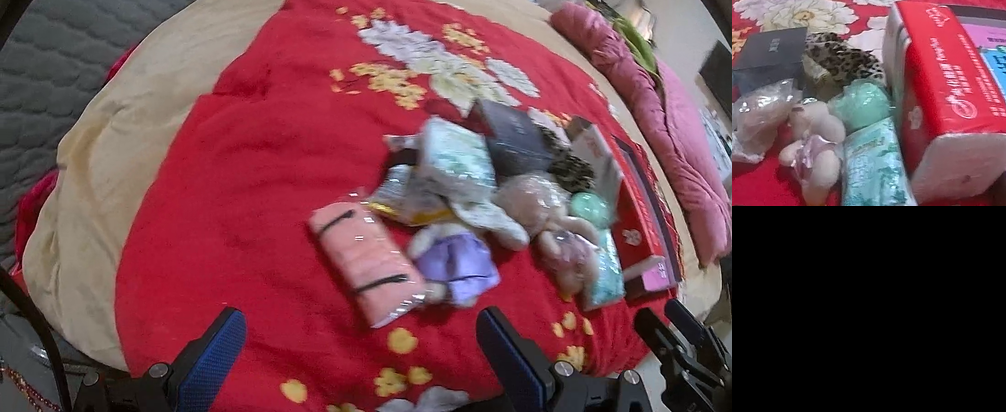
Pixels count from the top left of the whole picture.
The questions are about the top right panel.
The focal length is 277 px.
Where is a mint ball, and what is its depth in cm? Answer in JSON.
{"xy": [862, 105], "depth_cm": 21.8}
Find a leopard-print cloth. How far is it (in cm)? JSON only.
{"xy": [844, 61], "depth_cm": 24.6}
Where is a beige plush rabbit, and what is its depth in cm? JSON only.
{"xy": [813, 150], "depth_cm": 20.0}
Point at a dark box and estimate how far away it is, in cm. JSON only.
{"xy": [772, 56], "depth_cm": 25.6}
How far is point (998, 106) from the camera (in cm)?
16.9
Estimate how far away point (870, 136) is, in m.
0.21
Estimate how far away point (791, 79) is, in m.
0.24
